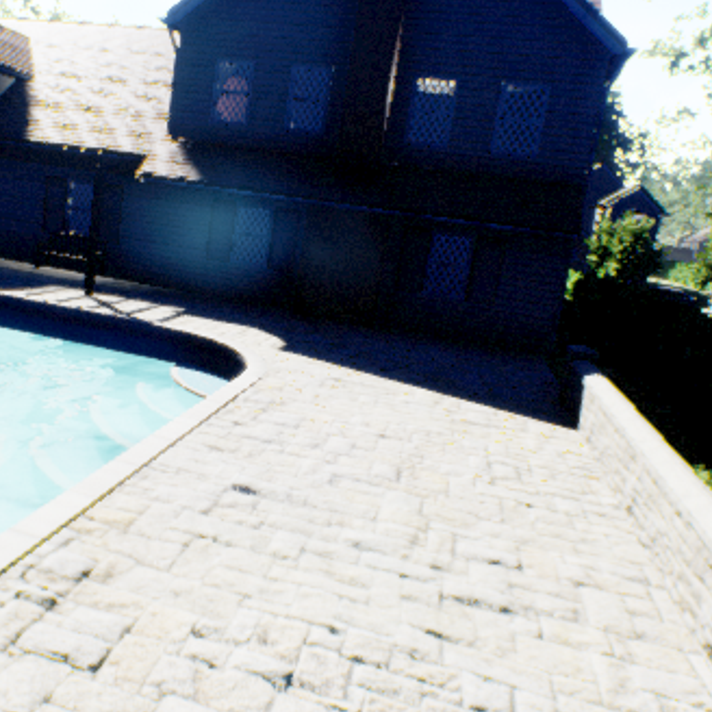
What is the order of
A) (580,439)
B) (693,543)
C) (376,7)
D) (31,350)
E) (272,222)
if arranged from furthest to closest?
(272,222), (376,7), (31,350), (580,439), (693,543)

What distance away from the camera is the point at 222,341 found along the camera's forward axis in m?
12.7

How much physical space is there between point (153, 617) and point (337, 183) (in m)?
13.4

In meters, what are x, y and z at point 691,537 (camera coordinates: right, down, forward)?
(2.58, 1.40, 5.97)

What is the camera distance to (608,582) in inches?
246

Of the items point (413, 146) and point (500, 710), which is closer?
point (500, 710)

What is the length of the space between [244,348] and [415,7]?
952 centimetres

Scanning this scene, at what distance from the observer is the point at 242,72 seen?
21570 mm

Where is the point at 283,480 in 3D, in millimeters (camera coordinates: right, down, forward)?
(-761, 1245, 7020)

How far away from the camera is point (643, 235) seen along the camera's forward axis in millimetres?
49316

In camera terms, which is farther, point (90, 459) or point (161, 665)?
point (90, 459)

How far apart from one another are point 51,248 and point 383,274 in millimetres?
9437

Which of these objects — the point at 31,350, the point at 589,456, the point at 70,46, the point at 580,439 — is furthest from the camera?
the point at 70,46

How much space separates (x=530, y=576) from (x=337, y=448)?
283 cm

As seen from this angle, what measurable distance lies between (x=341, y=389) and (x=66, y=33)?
18591 mm

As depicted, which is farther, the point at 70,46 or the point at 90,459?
the point at 70,46

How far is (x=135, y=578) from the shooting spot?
4815 millimetres

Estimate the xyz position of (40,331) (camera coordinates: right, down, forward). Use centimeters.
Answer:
(-661, -53, 1372)

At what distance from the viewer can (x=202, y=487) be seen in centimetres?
650

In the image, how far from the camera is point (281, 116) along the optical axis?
56.3ft

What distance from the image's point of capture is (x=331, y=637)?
4661 mm

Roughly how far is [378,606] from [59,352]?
10.8 metres

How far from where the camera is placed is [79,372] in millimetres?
13749
